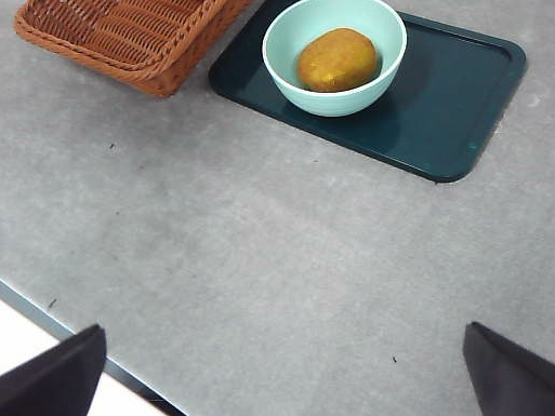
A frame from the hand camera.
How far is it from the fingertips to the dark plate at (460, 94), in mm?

377 mm

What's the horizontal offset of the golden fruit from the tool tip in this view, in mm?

right by 45 mm

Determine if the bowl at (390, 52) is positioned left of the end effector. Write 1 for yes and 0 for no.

0

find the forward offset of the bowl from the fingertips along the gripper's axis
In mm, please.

344 mm

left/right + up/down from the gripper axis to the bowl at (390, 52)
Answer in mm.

right by 91 mm, up by 56 mm

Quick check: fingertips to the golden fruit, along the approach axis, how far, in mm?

333 mm

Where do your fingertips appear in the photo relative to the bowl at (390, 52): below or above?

below

